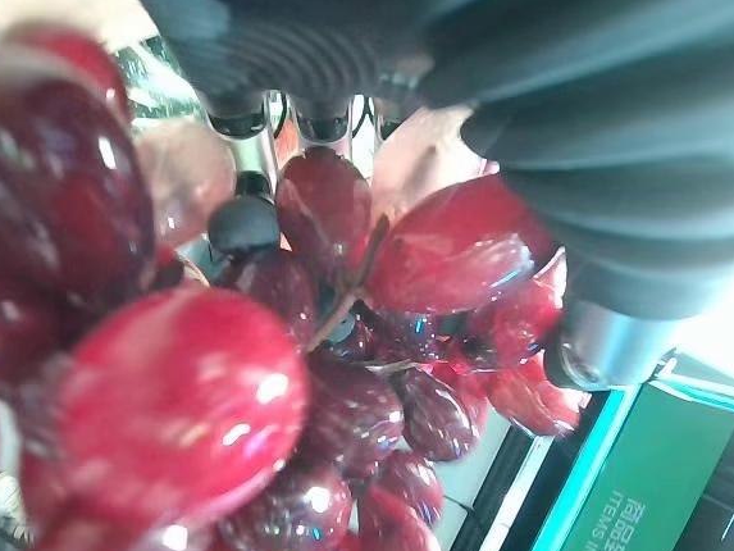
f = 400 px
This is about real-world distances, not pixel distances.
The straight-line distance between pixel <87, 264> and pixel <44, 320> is 1.2 cm.
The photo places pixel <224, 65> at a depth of 7.9 cm.
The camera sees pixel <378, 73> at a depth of 7.2 cm.
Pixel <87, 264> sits 7.1 cm from the camera.
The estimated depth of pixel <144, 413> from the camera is 6.0 cm.
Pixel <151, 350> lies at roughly 6.2 cm from the camera.
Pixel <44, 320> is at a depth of 6.9 cm.
